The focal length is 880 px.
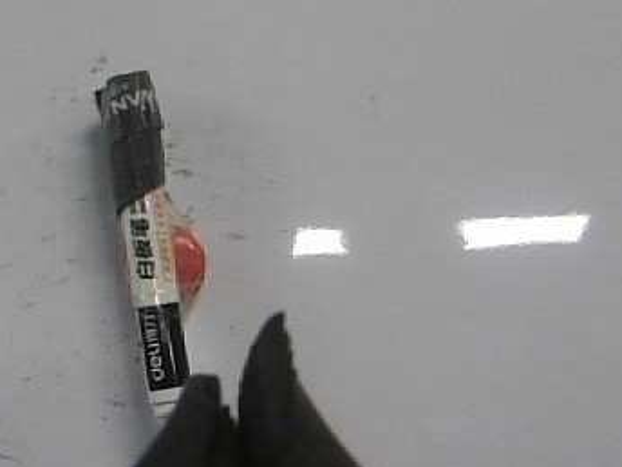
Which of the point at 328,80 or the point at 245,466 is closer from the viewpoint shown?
the point at 245,466

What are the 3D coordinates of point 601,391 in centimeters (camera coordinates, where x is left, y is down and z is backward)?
(-10.5, 5.7, -33.2)

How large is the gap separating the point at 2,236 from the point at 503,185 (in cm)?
18.6

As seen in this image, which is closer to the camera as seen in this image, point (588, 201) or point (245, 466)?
point (245, 466)

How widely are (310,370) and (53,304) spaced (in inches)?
3.80

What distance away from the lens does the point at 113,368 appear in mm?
317

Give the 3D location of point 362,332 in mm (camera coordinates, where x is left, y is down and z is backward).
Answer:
(-19, 36, -326)

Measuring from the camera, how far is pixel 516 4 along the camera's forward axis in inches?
13.51

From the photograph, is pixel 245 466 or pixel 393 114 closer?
pixel 245 466

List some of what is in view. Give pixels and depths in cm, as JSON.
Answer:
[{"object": "black cap", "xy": [136, 151], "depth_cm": 29.7}]

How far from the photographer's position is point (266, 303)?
0.324 m

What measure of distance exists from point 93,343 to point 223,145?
0.285ft

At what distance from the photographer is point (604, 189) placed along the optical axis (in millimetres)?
340

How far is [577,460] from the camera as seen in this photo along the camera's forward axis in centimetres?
32.8

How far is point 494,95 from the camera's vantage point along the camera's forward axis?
340 millimetres

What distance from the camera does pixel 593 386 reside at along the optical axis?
1.089 ft

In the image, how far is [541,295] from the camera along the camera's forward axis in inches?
13.15
